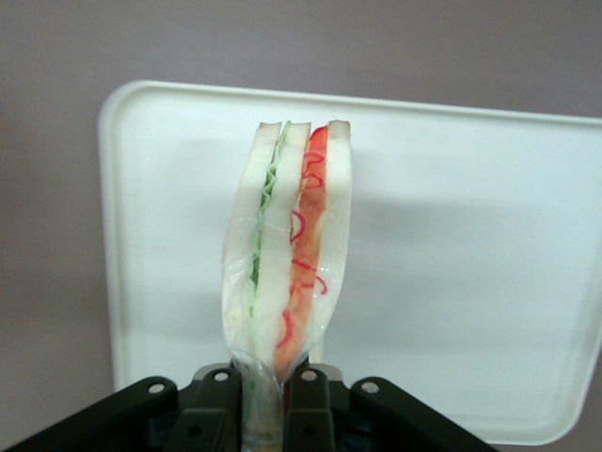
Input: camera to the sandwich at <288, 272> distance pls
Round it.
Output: about 5 in
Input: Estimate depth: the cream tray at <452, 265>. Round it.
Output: about 11 in
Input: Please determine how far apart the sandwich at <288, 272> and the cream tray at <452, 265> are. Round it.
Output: about 7 in
